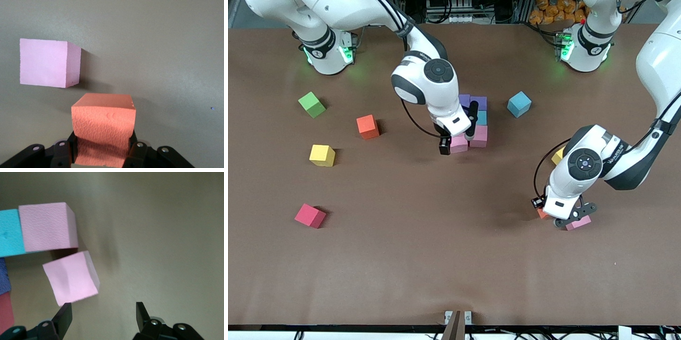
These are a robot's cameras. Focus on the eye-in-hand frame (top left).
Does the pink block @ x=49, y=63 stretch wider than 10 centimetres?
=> No
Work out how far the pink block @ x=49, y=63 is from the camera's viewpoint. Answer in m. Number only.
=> 0.172
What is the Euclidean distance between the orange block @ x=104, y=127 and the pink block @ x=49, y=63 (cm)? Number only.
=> 11.0
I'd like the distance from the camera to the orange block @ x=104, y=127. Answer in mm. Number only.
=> 124
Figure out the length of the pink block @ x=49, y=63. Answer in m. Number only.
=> 0.083
